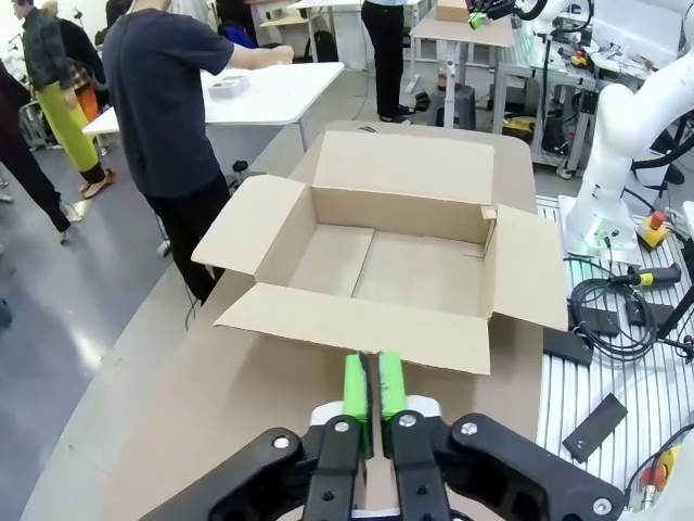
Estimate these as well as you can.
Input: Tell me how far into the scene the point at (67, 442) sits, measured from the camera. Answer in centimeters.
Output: I'd estimate 135.4 cm.
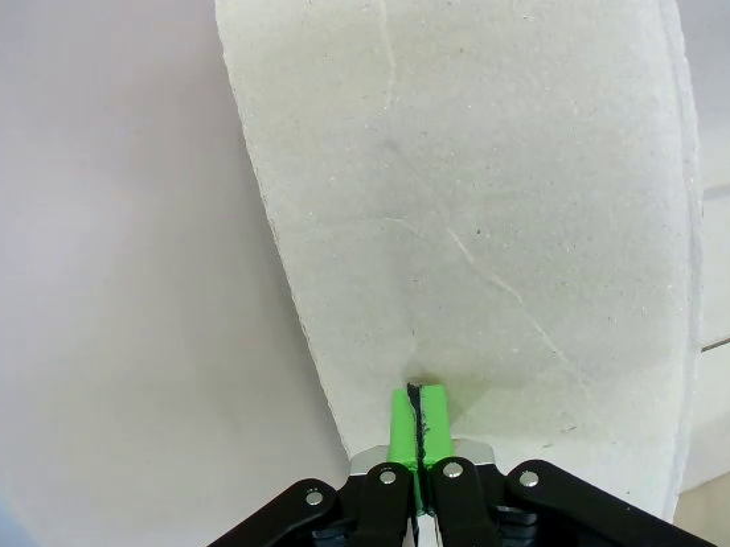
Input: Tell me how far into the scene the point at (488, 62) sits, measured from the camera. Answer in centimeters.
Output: I'd estimate 11.5 cm.
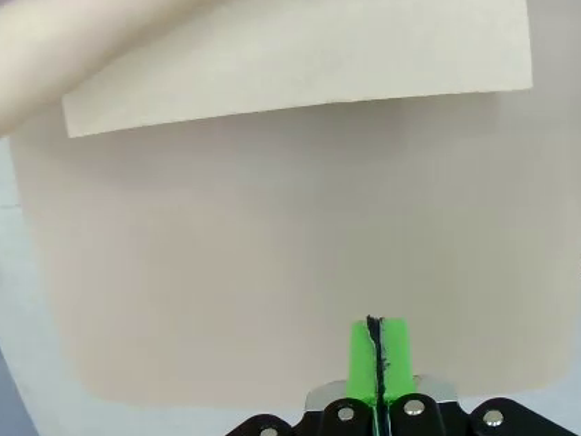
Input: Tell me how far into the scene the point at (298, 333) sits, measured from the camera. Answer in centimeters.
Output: I'd estimate 51.3 cm.
